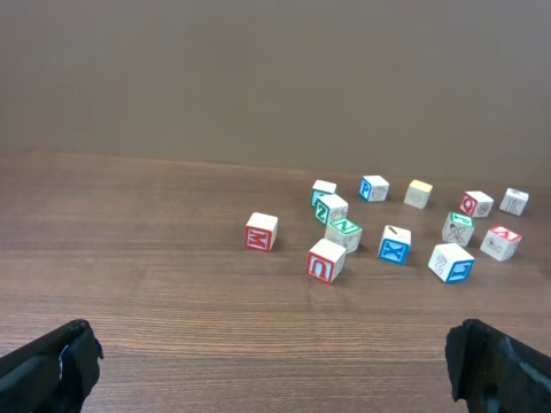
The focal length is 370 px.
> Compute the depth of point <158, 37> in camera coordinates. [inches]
20.5in from the camera.
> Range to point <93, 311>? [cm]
Depth: 31.7cm.
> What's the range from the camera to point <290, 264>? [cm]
Roughly 40.4cm from the viewpoint.
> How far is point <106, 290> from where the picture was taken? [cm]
33.9cm.
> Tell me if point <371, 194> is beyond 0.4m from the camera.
Yes.
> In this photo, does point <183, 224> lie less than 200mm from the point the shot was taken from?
No.
